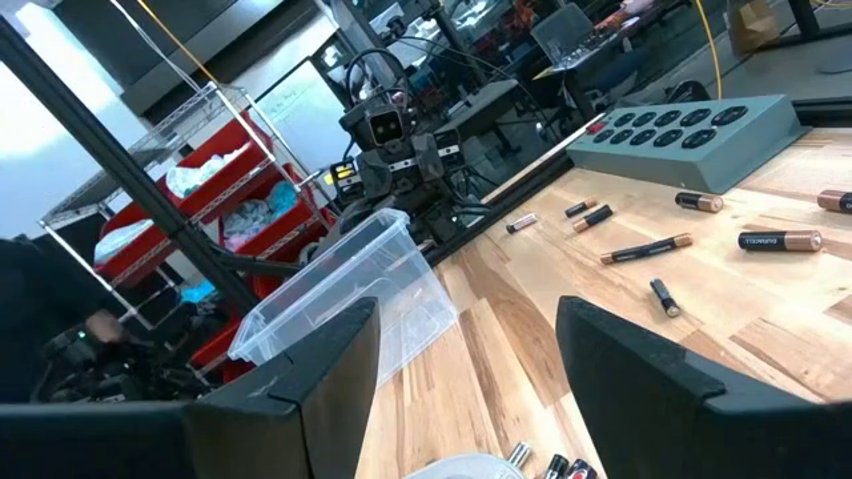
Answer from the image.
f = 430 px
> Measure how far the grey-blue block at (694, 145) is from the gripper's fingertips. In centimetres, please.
Approximately 44.7 centimetres.
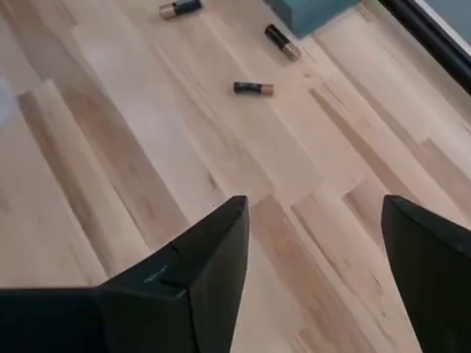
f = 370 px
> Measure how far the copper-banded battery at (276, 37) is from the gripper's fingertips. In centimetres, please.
Approximately 33.8 centimetres.
